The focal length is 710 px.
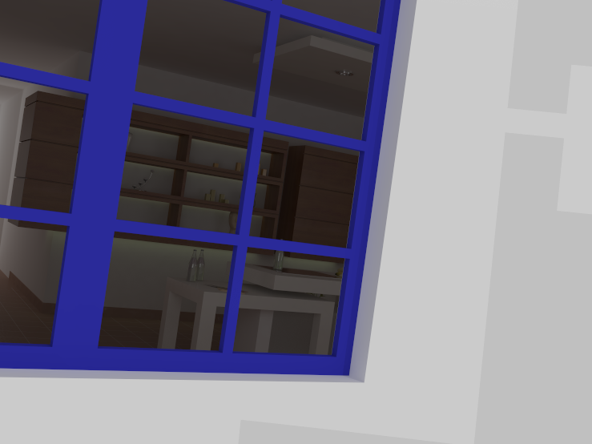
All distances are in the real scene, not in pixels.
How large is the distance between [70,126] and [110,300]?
5.79ft

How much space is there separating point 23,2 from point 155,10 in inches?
42.7

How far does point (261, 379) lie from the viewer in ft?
6.58

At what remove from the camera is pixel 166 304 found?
17.0ft

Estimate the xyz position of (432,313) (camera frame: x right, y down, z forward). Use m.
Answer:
(0.44, 0.29, 2.27)

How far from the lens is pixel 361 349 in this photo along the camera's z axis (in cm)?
219

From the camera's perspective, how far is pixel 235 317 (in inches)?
79.8

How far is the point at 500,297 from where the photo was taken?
2.40 meters

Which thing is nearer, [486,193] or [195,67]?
[486,193]

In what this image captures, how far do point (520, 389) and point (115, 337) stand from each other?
4260mm

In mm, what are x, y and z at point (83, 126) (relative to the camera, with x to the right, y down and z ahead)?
(-536, -242, 1794)

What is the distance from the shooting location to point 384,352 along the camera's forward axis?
218 centimetres

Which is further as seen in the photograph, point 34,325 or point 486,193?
point 34,325

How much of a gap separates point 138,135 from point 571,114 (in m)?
5.13

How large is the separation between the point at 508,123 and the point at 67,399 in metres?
1.61

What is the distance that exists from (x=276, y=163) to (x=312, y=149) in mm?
416

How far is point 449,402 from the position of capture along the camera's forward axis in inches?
91.5

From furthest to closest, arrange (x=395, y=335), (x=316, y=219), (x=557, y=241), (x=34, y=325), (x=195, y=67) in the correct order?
(x=316, y=219) → (x=195, y=67) → (x=34, y=325) → (x=557, y=241) → (x=395, y=335)

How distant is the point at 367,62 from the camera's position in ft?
16.4

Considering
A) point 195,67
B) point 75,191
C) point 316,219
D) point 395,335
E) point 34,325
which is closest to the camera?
point 75,191

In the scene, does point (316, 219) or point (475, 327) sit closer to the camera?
point (475, 327)

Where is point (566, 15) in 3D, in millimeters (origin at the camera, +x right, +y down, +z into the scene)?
(947, -721, 2470)

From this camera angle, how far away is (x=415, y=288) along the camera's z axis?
87.6 inches
